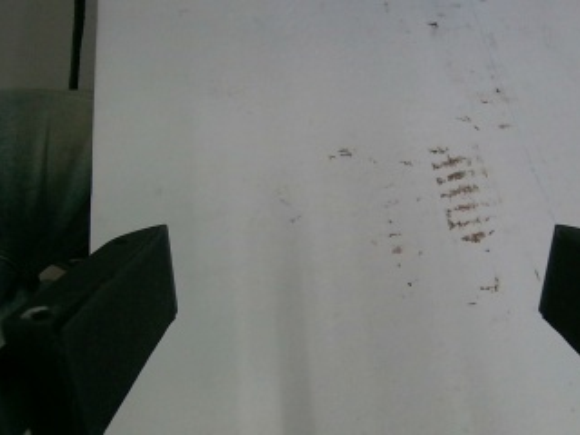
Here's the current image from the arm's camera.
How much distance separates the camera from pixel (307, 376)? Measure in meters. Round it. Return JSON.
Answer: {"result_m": 0.22}
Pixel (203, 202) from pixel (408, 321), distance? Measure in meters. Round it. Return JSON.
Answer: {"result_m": 0.15}
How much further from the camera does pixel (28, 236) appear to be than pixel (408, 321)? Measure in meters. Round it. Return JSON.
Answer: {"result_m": 0.20}
